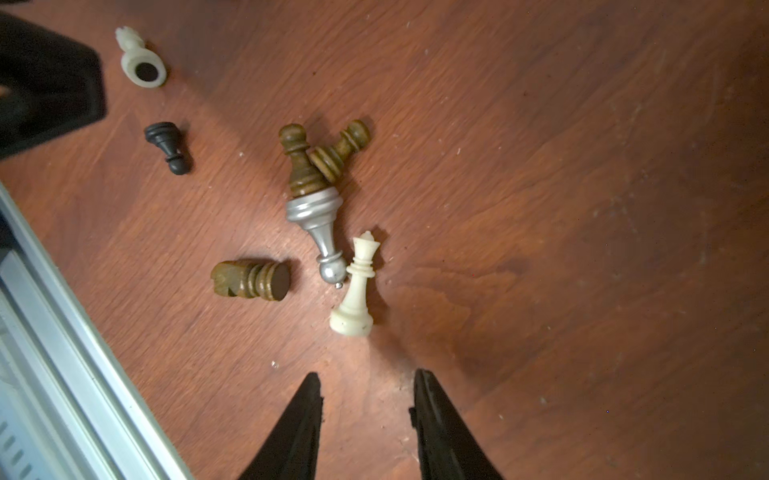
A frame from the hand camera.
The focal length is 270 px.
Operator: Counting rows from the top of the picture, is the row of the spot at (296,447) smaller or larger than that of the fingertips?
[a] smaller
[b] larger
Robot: [b] larger
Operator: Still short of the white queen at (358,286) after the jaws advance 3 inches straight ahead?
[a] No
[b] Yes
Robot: [a] No
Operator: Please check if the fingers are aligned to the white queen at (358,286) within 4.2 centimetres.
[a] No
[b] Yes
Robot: [b] Yes
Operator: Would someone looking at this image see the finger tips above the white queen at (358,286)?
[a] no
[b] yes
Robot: [a] no
